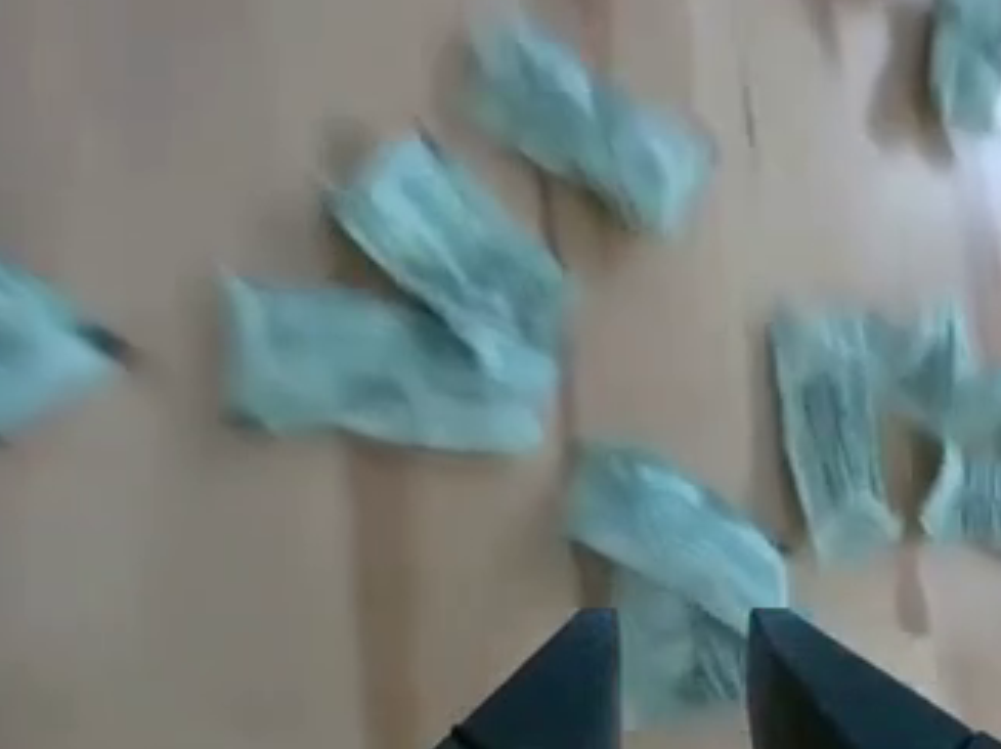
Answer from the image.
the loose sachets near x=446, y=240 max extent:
5.0cm
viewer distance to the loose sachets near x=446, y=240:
19.1cm
